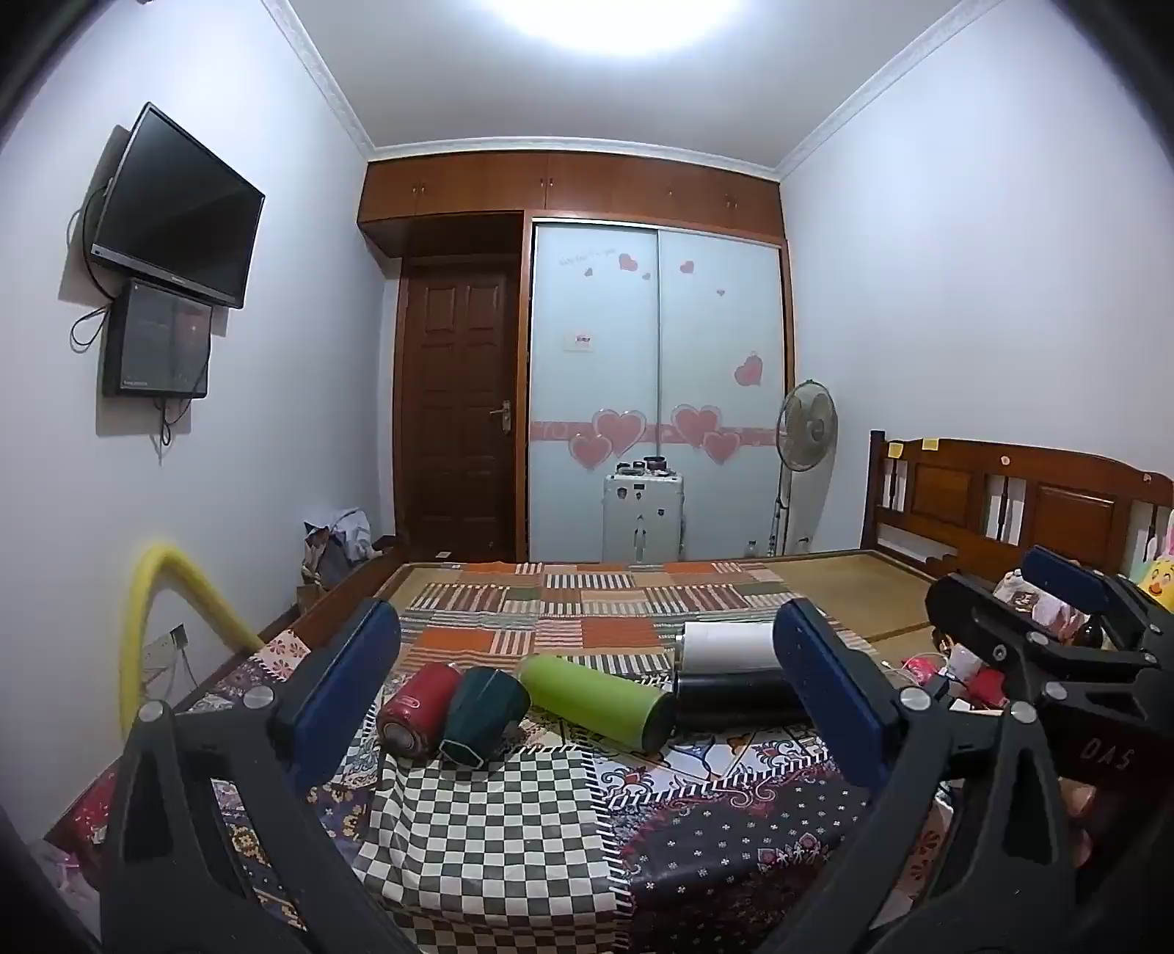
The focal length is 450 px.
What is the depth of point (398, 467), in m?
2.83
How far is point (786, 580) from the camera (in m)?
1.37
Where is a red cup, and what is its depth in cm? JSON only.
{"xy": [417, 706], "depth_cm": 35.4}
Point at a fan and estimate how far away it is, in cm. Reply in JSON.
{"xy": [803, 440], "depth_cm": 189.1}
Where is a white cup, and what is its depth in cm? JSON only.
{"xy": [726, 647], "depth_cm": 45.1}
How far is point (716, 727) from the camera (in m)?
0.39
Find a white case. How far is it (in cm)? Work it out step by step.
Pixel: (642, 514)
Edge pixels: (604, 518), (681, 519)
Span in pixels = sqrt((681 - 604)^2 + (519 - 518)^2) = 77 px
Real span: about 35.4 cm
Depth = focal length * real span / span in pixels = 450 * 35.4 / 77 = 206.9 cm
